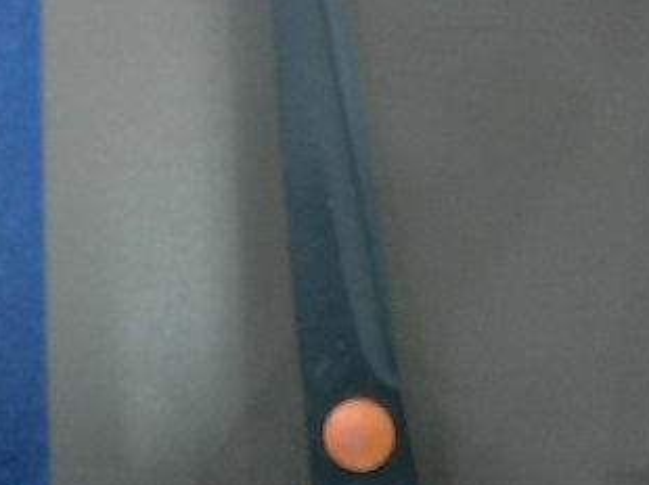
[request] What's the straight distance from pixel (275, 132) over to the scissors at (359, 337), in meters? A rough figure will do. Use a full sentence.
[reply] Measured point to point, pixel (275, 132) and the scissors at (359, 337) are 0.03 meters apart.
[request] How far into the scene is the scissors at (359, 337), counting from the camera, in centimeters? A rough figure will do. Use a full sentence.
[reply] The scissors at (359, 337) lies at roughly 14 centimeters from the camera.
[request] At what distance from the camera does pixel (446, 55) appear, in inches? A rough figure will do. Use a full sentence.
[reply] In this image, the depth of pixel (446, 55) is roughly 6 inches.
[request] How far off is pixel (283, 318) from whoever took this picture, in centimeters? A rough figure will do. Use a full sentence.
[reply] Seen from the camera, pixel (283, 318) lies at a depth of 15 centimeters.
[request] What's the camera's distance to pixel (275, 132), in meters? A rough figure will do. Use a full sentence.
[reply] In this image, the depth of pixel (275, 132) is roughly 0.14 meters.
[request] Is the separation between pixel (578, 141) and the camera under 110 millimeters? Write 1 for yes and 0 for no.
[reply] 0
